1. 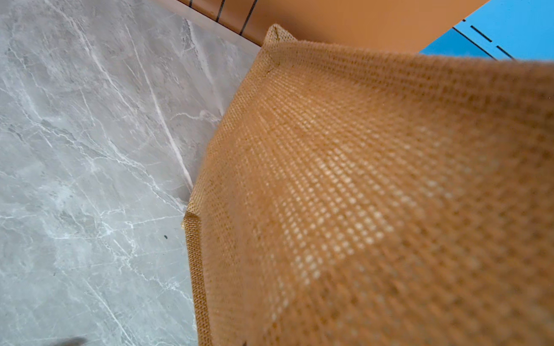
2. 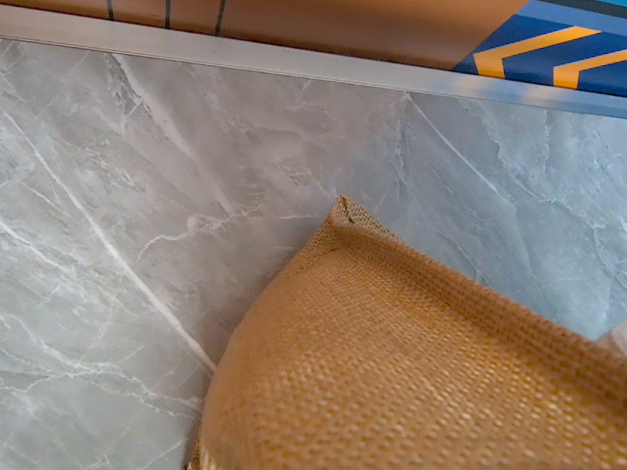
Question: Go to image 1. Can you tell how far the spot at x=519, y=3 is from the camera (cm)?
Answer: 30.3 centimeters

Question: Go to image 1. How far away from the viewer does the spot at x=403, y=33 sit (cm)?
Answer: 35.5 centimeters

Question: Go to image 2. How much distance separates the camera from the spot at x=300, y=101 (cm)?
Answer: 31.5 centimeters

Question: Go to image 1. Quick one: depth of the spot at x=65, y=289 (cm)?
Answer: 24.6 centimeters

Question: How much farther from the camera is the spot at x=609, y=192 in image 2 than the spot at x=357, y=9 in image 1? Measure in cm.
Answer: 5.3 centimeters

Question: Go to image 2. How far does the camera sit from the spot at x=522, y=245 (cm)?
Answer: 35.7 centimeters

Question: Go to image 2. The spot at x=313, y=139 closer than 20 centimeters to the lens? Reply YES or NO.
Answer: NO

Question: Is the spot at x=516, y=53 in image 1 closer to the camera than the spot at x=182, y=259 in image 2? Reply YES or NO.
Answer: NO

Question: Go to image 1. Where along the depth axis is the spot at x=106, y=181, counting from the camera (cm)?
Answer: 28.0 centimeters

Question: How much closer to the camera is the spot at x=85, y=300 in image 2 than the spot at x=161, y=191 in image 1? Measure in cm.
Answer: 4.8 centimeters

